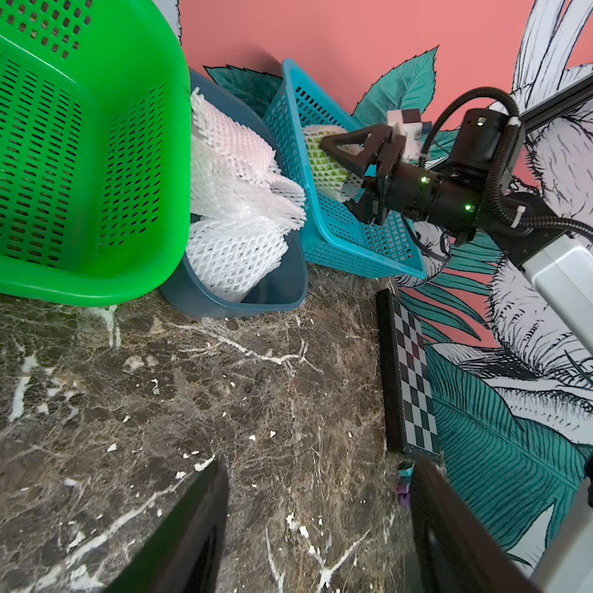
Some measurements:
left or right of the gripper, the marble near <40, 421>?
I'd say left.
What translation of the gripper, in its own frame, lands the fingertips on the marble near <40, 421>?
Shift 7.0 inches left, 3.2 inches down and 3.7 inches forward.
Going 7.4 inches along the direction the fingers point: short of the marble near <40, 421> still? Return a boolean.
false
